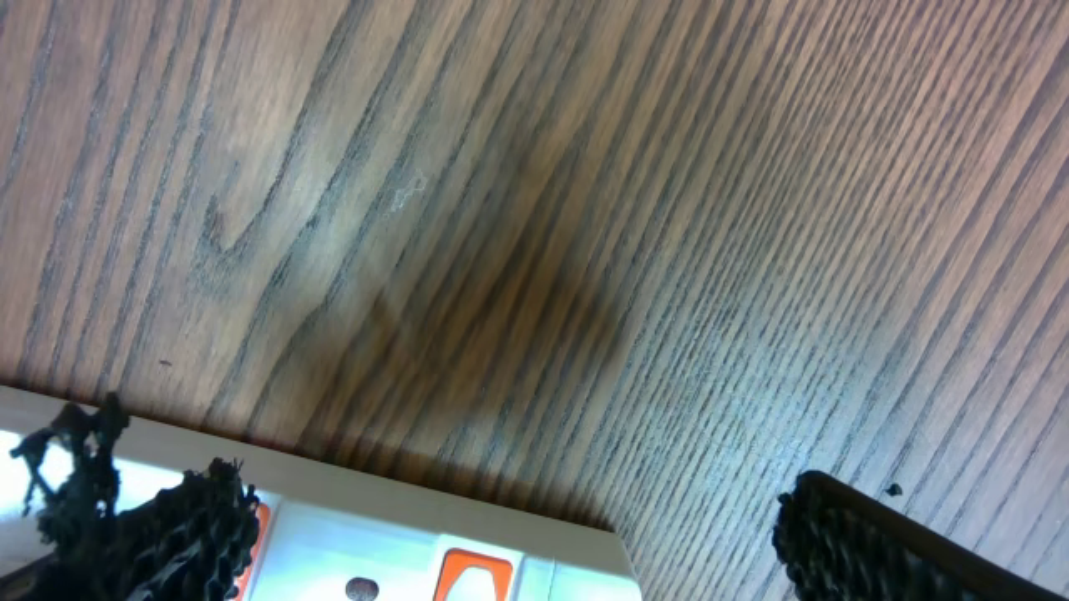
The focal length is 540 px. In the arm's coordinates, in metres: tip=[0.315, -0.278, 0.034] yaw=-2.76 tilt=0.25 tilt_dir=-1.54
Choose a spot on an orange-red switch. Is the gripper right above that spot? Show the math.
Orange-red switch: pixel (473, 575)
Where the gripper would land: (515, 406)
Error right in the picture ≈ -0.011 m
Error up in the picture ≈ -0.030 m
Picture right, in the arm's axes = (cos(yaw), sin(yaw)) = (cos(-2.76), sin(-2.76)) = (-0.928, -0.372)
Picture up, in the arm's axes = (-sin(yaw), cos(yaw)) = (0.372, -0.928)
Move = error right × picture right + error up × picture up = -0.011 × (-0.928, -0.372) + (-0.030) × (0.372, -0.928) = (-0.001, 0.032) m
Target = tip + move = (0.315, -0.278) + (-0.001, 0.032) = (0.314, -0.246) m
Distance to move = √((-0.001)² + 0.032²) = 0.032 m
Lined up (within 0.02 m)? 0.032 ≥ 0.02, so no
